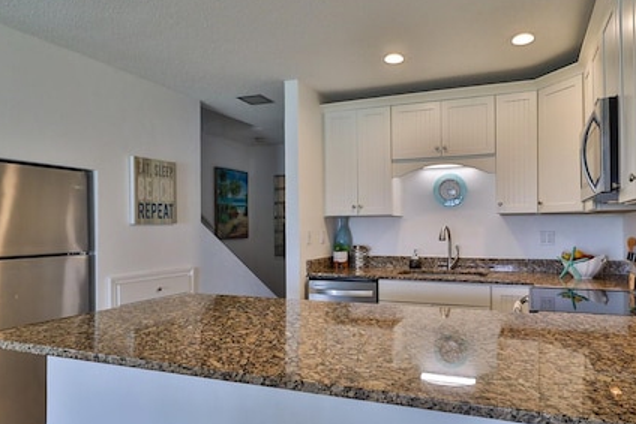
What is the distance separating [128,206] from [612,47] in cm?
336

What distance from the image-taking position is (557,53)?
2.85m

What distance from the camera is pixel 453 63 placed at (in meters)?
3.12

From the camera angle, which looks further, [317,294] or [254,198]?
[254,198]

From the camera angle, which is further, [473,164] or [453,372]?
[473,164]

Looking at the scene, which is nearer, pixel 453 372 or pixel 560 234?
pixel 453 372

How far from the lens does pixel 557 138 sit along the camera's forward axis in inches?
119

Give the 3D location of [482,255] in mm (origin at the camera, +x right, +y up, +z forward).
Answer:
(1468, -388, 3650)

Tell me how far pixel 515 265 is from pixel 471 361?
9.11 ft

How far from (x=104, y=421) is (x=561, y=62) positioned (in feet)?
11.3

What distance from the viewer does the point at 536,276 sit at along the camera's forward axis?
3162mm

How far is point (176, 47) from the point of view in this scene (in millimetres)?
3078

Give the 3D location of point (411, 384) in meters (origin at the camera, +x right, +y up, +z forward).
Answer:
(0.21, -0.38, 0.93)

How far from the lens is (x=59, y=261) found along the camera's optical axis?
10.2ft

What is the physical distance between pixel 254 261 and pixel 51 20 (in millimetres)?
3950

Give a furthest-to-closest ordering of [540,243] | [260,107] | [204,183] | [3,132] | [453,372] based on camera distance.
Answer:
[204,183], [260,107], [540,243], [3,132], [453,372]

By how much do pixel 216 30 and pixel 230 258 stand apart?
234 centimetres

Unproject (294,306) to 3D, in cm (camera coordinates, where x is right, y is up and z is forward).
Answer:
(-9, -41, 186)

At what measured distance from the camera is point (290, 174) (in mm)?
3667

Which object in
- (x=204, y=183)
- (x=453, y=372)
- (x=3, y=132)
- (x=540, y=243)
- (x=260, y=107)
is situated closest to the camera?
(x=453, y=372)

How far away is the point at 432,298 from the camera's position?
3.22m

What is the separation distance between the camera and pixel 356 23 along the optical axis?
258 cm

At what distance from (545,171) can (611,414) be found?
9.14ft
